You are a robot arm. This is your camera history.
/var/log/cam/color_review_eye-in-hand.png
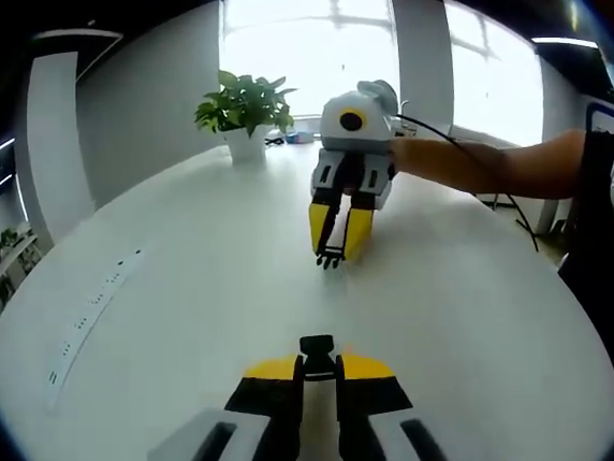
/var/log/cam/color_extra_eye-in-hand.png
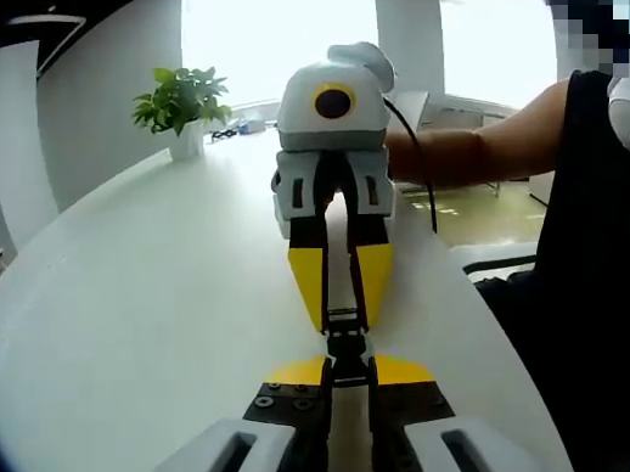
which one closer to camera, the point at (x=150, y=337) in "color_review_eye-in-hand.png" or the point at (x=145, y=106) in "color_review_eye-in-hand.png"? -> the point at (x=150, y=337) in "color_review_eye-in-hand.png"
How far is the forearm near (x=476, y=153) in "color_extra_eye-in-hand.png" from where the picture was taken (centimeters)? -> 31.1 cm
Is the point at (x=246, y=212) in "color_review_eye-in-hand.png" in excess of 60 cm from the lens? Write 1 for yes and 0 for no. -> 0
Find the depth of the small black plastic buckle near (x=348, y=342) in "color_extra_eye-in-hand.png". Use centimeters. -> 11.9 cm
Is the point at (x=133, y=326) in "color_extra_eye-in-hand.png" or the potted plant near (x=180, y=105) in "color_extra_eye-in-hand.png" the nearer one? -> the point at (x=133, y=326) in "color_extra_eye-in-hand.png"
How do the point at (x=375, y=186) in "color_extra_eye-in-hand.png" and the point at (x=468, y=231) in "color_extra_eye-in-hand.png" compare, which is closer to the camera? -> the point at (x=375, y=186) in "color_extra_eye-in-hand.png"
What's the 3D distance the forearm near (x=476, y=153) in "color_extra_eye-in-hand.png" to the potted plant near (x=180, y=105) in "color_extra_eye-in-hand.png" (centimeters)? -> 83.0 cm
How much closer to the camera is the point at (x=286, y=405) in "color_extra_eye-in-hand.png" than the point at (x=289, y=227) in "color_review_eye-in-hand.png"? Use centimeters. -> 23.0 cm
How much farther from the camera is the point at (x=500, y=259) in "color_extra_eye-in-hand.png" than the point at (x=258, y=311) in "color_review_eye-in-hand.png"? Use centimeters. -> 23.5 cm
